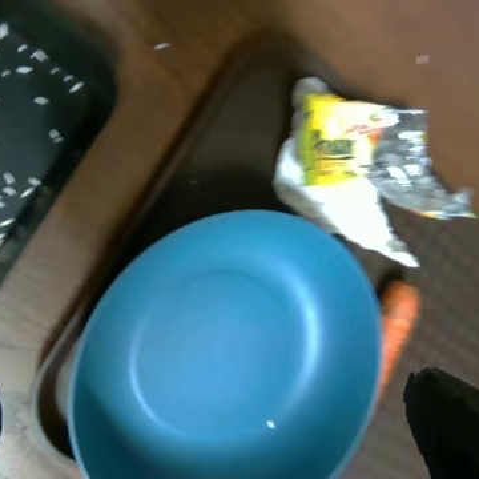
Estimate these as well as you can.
Sweeping right in the camera image, does the gripper travel away from or toward the carrot at (x=399, y=298)?
Toward.
If the camera had to dodge the carrot at (x=399, y=298), which way should it dodge, right or left?
Left.
